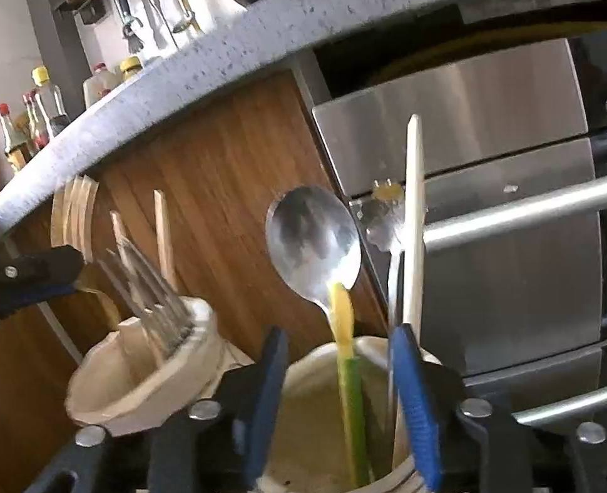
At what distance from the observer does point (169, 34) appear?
76.5 centimetres

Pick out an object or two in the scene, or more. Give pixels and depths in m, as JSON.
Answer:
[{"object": "yellow utensil", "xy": [348, 366], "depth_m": 0.143}]

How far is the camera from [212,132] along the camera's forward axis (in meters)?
0.298

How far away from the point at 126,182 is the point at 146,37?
0.675m

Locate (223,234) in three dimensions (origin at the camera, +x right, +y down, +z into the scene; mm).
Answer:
(-72, -10, 339)

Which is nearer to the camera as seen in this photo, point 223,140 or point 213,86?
point 213,86

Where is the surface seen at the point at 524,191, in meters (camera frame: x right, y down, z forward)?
(0.166, -0.042, 0.254)

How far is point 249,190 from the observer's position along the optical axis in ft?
1.025

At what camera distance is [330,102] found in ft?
0.872

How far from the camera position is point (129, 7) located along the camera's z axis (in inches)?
29.25

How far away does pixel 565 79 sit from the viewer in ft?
0.685

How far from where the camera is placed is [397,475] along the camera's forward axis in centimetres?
9.4

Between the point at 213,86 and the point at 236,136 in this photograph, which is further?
the point at 236,136

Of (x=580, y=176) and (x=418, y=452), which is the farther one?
(x=580, y=176)

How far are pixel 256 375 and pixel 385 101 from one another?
22.0 centimetres

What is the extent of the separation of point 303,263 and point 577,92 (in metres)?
0.234

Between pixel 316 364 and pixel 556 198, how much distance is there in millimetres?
187

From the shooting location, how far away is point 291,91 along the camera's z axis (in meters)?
0.267
